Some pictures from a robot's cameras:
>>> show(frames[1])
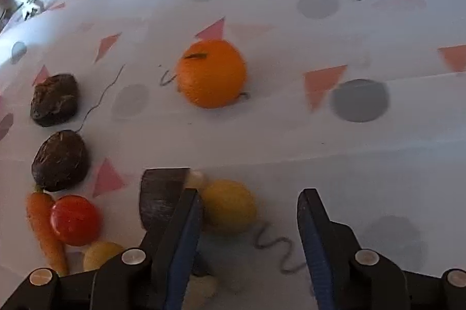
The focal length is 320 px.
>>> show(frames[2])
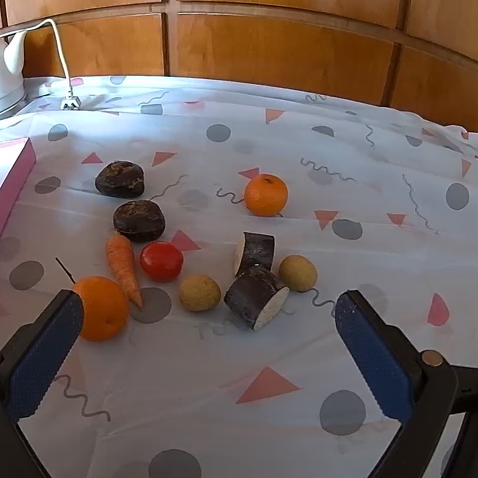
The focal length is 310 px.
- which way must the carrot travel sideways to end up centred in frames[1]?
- Right
